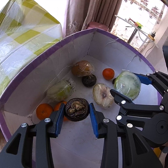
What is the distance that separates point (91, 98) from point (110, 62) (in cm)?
15.5

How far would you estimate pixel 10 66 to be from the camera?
0.277 ft

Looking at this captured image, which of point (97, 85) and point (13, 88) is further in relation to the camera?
point (97, 85)

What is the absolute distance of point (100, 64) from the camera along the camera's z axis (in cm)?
28.1

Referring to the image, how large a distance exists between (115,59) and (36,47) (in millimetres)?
242

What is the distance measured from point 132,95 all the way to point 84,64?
0.445 ft

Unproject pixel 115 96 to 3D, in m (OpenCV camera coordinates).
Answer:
(0.057, 0.022, 0.135)

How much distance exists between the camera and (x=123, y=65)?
0.254 meters

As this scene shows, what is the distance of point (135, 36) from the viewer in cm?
114.1

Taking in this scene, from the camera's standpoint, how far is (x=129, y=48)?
203 millimetres

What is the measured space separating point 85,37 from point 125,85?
157 millimetres

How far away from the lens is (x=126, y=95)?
132 millimetres

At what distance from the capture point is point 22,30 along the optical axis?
5.39 inches

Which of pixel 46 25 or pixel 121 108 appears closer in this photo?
pixel 121 108

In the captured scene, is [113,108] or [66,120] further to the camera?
[113,108]

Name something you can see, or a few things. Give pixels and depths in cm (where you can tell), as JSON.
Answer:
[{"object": "wrapped pale cut fruit", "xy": [103, 95], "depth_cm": 18.7}, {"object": "wrapped green fruit", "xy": [60, 90], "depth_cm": 14.9}, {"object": "orange", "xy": [108, 73], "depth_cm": 22.9}, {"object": "yellow checked tablecloth", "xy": [6, 38]}, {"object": "dark wrinkled fruit", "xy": [76, 109], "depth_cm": 10.5}, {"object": "melon", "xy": [127, 85], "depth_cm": 13.6}]

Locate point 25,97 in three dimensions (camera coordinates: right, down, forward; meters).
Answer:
(-0.101, 0.024, 0.110)

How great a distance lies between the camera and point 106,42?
0.226 meters
